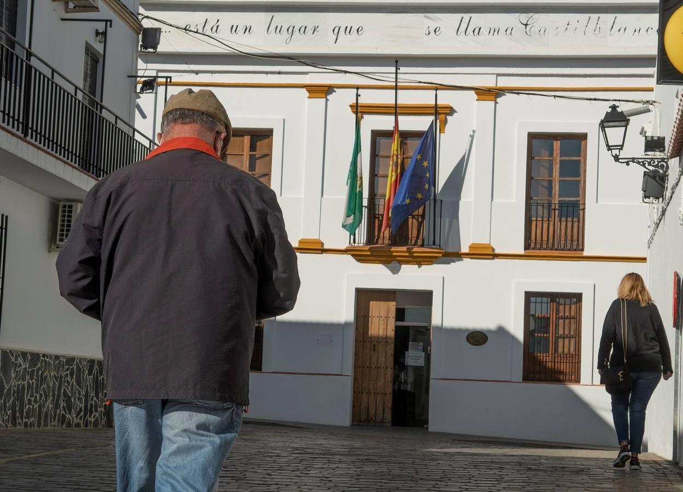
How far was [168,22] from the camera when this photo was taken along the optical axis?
23.4 meters

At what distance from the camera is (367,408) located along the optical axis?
22250 mm

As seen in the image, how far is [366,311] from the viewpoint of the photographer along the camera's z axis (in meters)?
22.5

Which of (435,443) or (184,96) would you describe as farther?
(435,443)

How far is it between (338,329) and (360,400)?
1.58m

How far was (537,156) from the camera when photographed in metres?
22.4

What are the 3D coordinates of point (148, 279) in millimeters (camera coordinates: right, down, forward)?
(-587, 102, 3209)

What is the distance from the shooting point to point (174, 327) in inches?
124

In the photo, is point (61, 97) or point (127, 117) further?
point (127, 117)

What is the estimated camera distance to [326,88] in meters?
22.8

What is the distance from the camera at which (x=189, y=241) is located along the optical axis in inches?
127

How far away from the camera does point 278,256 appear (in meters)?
3.34

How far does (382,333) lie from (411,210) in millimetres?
2723

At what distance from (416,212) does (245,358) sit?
761 inches

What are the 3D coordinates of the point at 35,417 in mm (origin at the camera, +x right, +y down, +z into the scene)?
(-4065, 2285, 14047)

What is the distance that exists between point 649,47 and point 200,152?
20.0 meters

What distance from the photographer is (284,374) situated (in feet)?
73.0

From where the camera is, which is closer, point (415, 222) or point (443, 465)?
point (443, 465)

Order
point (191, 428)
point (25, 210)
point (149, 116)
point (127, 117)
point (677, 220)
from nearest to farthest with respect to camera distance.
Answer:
point (191, 428) → point (677, 220) → point (25, 210) → point (127, 117) → point (149, 116)

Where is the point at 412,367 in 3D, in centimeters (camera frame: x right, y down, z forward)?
(151, 258, 2252)

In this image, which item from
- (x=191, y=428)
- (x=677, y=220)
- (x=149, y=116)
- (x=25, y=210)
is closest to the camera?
(x=191, y=428)

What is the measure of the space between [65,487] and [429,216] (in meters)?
15.9

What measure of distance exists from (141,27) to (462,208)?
24.9 feet
